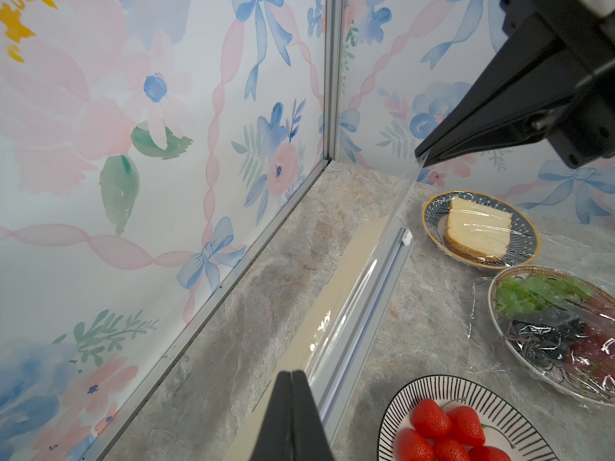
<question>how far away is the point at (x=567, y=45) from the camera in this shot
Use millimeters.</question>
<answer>The camera is 135 mm from the point at (x=567, y=45).</answer>
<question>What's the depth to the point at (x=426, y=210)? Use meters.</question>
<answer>About 0.585 m.</answer>
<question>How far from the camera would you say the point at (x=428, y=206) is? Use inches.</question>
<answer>23.3 in.</answer>
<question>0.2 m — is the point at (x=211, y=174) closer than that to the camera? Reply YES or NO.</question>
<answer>NO</answer>
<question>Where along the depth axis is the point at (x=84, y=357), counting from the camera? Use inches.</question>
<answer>Maybe 12.1 in.</answer>
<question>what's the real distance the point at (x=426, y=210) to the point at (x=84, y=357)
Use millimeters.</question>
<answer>Somewhere around 638 mm.</answer>
